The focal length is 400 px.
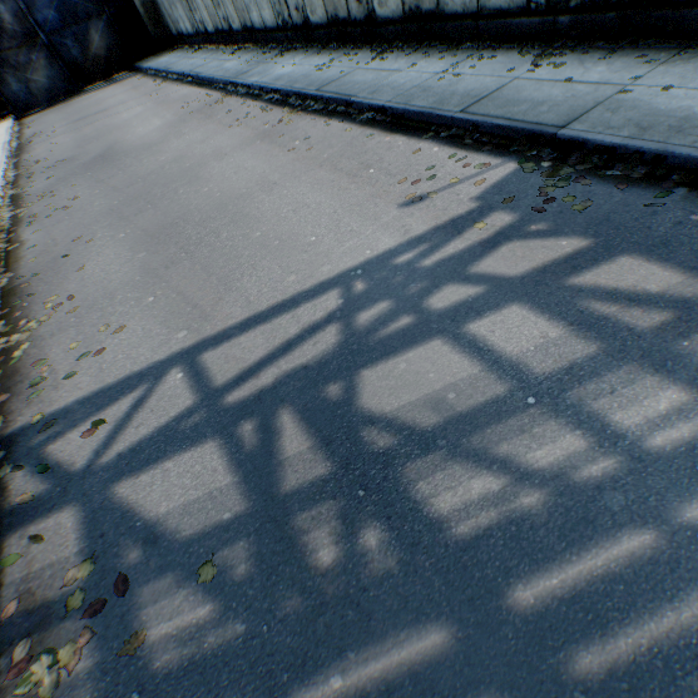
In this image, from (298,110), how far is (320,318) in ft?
25.0

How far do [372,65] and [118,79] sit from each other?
22.5 m

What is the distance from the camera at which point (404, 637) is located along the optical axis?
2193 mm

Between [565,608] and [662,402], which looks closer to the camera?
[565,608]

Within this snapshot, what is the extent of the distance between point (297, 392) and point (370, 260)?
190 cm

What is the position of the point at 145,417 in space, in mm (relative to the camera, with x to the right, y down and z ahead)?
(-1942, 658, 3940)

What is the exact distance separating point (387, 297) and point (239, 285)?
2.02 meters

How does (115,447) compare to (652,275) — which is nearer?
(652,275)

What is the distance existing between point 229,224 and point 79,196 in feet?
19.4

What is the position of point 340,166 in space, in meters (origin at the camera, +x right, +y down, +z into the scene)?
(-0.14, -3.06, 6.67)

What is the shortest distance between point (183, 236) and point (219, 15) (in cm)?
1793

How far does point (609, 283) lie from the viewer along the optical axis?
3.38 m

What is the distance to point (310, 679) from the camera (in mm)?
2196

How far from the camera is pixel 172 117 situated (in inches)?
508

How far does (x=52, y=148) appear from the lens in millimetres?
14879

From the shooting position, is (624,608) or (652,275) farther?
(652,275)

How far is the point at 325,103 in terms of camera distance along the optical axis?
30.1 ft

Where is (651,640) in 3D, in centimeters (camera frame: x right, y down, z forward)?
(145, 140, 189)

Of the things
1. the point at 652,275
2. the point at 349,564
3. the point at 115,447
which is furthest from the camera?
the point at 115,447

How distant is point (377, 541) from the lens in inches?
101

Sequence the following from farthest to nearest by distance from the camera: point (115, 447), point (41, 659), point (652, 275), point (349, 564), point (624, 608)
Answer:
point (115, 447) > point (652, 275) > point (41, 659) > point (349, 564) > point (624, 608)

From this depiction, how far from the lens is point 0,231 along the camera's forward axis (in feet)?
31.1

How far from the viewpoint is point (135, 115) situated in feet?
48.4
